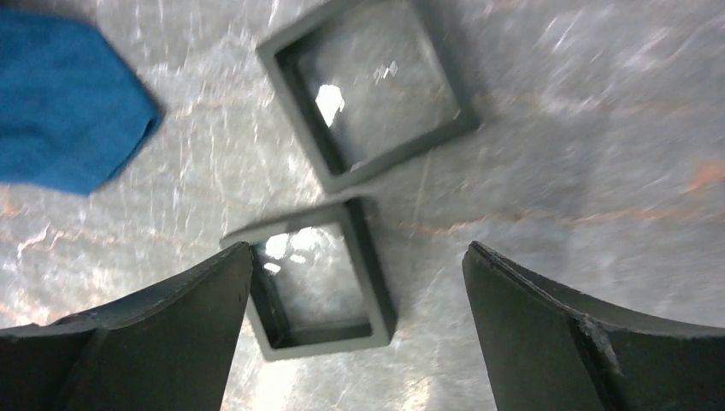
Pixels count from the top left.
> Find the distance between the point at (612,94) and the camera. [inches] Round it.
The depth is 6 in.
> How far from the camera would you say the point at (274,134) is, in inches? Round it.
Close to 7 in.
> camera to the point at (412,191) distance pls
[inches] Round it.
I'd estimate 7 in.
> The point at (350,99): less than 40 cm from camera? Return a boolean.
true
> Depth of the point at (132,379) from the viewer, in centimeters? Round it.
That's 7 cm.
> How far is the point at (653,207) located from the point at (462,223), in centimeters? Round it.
Roughly 7 cm in a straight line.
